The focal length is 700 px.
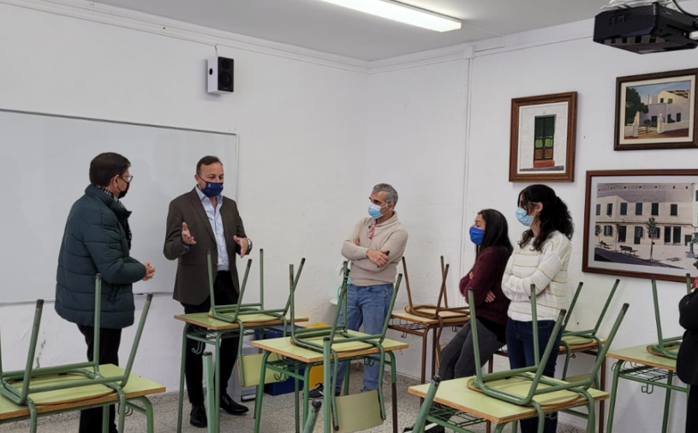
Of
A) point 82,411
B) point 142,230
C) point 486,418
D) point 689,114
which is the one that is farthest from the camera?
point 142,230

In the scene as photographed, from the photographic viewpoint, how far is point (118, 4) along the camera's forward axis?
14.2 ft

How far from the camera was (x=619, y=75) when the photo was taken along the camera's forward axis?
13.6 feet

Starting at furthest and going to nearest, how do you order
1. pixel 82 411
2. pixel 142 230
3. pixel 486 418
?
pixel 142 230 → pixel 82 411 → pixel 486 418

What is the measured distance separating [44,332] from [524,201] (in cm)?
287

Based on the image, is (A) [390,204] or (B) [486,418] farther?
(A) [390,204]

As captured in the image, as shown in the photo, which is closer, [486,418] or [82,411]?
[486,418]

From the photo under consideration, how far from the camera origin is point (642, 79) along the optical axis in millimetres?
4000

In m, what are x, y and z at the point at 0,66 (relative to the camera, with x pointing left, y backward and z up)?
(1.96, -3.94, 0.84)

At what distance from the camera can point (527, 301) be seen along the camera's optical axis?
3491mm

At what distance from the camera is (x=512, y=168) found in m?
4.67

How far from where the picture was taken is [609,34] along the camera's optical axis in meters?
2.19

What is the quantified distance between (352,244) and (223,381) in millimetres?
1217

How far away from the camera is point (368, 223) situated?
4809 millimetres

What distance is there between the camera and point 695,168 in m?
3.80

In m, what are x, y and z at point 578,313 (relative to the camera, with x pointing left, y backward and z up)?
(-1.42, -4.30, -0.60)

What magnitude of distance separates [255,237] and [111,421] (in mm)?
2131

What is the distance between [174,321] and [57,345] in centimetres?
78

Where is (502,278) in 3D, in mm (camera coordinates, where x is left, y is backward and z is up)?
(-846, -3832, -341)

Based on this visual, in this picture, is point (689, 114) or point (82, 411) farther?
point (689, 114)

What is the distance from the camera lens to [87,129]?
4270mm

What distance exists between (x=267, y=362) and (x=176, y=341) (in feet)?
4.68

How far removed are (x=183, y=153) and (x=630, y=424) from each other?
328cm
